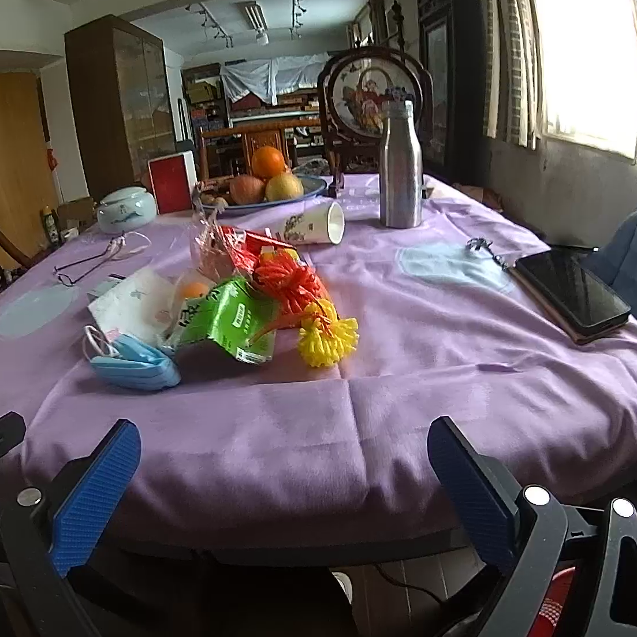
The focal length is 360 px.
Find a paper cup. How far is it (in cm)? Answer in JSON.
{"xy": [320, 224], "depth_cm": 49.3}
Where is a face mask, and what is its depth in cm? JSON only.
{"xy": [125, 362], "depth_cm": 26.0}
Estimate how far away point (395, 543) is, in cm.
21.3
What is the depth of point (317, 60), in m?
3.861
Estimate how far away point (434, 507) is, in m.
0.179
